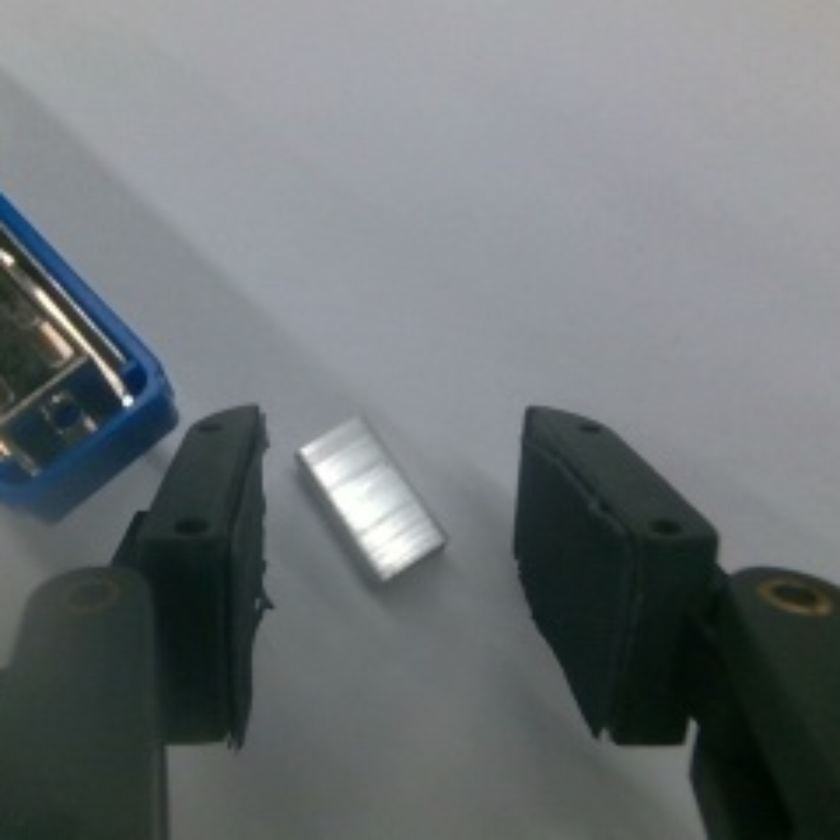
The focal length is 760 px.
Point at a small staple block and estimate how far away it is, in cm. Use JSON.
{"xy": [390, 530], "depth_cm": 11.6}
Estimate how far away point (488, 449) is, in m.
0.126
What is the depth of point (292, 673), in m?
0.114
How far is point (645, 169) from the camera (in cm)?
14.5
